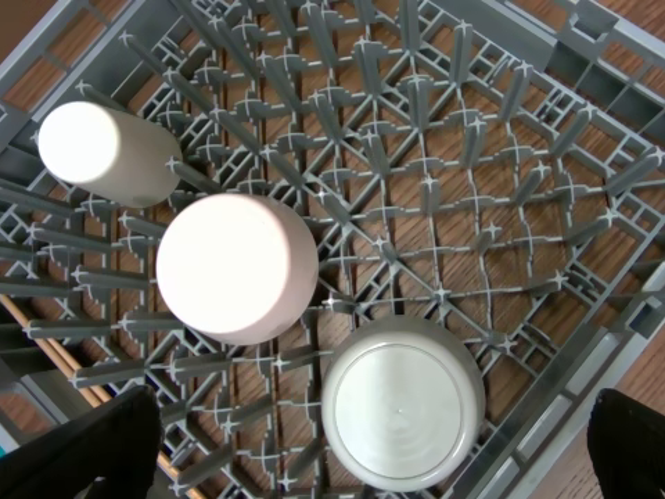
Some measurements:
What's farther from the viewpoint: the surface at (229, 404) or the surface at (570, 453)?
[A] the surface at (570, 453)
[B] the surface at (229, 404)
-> B
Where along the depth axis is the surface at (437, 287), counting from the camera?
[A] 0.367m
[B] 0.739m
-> A
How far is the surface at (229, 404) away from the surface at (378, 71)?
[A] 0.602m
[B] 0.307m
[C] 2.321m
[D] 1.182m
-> B
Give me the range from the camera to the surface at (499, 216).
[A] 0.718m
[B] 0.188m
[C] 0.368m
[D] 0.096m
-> C
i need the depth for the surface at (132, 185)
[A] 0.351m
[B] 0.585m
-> A
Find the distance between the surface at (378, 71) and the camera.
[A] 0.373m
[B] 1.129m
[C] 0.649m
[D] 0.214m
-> A
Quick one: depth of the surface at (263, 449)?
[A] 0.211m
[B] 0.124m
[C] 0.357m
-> C
